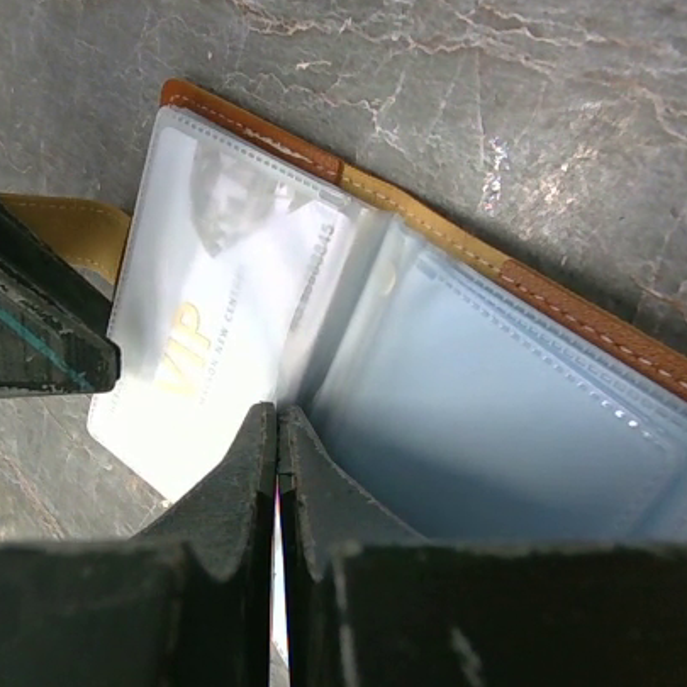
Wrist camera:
(1) Suppose the photo fades out column by column, beginning on the left. Is the pale grey plastic card @ (484, 423) gone before the middle of the picture?
Solution: No
(2) If the robot was trying to centre the pale grey plastic card @ (484, 423), did its aim overshoot to the right?
Solution: No
